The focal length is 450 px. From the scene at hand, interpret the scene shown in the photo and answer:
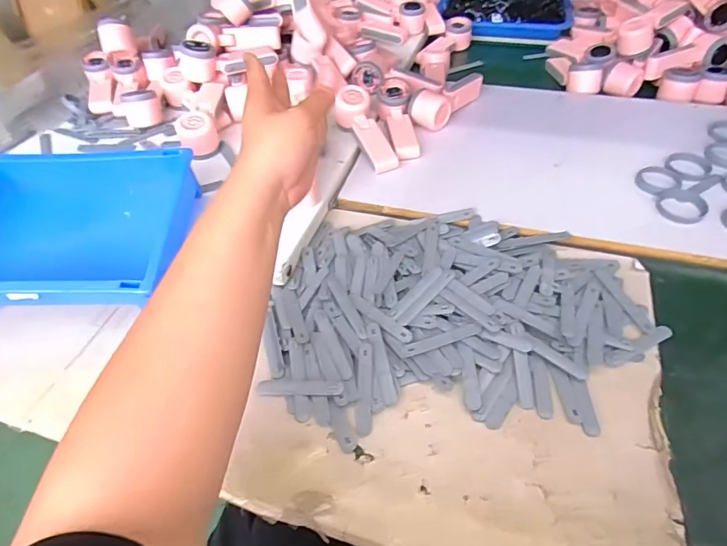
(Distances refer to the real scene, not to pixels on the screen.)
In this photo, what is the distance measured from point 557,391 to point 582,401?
2.4cm

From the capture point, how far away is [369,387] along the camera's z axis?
0.469 meters

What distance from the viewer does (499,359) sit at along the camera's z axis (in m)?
0.479

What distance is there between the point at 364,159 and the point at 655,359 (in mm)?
467

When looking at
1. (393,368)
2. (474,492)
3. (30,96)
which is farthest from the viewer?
(30,96)

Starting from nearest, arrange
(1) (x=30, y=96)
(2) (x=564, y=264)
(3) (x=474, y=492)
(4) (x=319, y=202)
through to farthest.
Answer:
1. (3) (x=474, y=492)
2. (2) (x=564, y=264)
3. (4) (x=319, y=202)
4. (1) (x=30, y=96)

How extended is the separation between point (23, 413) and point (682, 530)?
0.647 meters

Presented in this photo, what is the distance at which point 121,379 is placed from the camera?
0.956ft

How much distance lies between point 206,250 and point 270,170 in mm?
82

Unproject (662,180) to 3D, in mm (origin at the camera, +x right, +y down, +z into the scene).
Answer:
(428, -133, 639)

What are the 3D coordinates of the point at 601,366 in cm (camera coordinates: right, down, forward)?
(25.2, 9.9, 47.2)

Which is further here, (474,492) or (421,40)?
(421,40)

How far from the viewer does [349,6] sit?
1.010 m

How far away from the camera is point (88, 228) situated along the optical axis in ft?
1.995

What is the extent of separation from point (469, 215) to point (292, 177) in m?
0.310

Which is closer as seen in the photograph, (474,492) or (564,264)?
(474,492)

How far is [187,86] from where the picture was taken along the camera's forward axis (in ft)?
2.567

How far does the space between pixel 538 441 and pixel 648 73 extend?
2.496 feet

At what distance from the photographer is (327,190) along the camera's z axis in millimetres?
666

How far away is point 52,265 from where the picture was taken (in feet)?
2.015

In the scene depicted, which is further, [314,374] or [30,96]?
[30,96]

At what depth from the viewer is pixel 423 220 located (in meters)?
0.630

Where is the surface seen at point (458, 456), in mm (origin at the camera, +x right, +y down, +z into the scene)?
(91, 175, 426)
